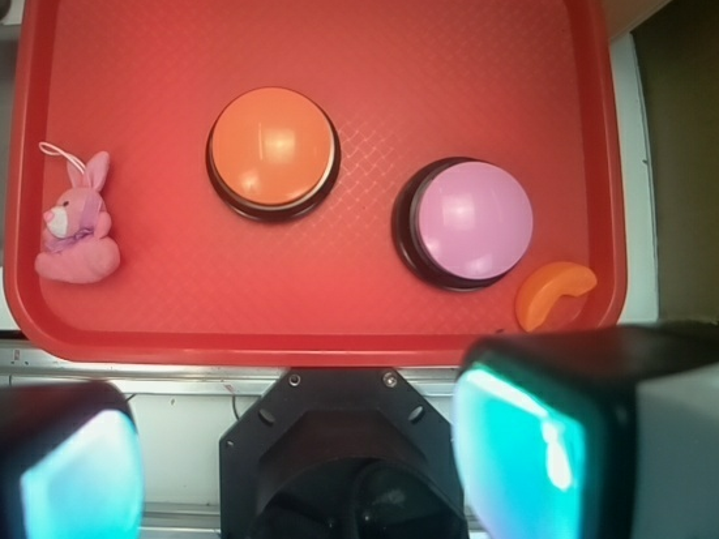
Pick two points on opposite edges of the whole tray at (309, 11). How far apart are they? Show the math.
Real size ≈ 40.3 cm
Edge pixels: (13, 150), (619, 150)
Apparent size = 619 − 13 = 606 px
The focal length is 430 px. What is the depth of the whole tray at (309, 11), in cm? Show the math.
Depth = focal length × real size ÷ apparent size = 430 × 40.3 ÷ 606 = 28.6 cm
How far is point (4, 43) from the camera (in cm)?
29.1
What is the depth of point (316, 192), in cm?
25.8
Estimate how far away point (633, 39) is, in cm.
30.0
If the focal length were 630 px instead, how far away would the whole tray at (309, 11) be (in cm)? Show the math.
Depth = focal length × real size ÷ apparent size = 630 × 40.3 ÷ 606 = 41.9 cm
